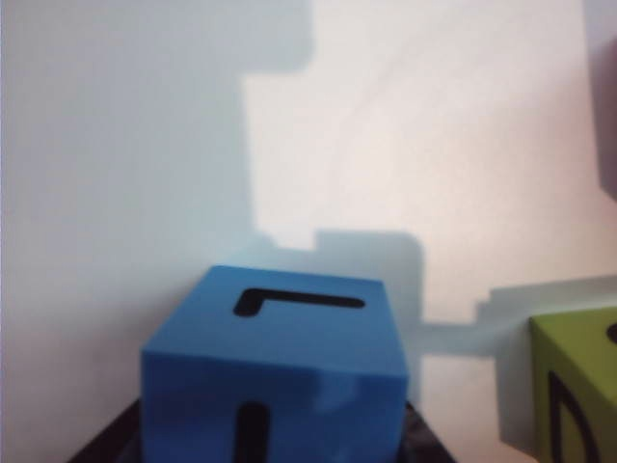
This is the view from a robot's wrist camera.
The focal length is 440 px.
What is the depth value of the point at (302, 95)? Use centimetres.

The depth is 11.7 cm.

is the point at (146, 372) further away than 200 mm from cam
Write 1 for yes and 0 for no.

0

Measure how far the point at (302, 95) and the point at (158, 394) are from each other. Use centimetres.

About 8.0 cm, straight-line.

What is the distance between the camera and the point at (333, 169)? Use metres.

It's roughly 0.121 m from the lens.

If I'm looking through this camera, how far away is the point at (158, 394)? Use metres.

Somewhere near 0.077 m.

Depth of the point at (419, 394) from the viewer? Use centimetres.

I'd estimate 13.8 cm.

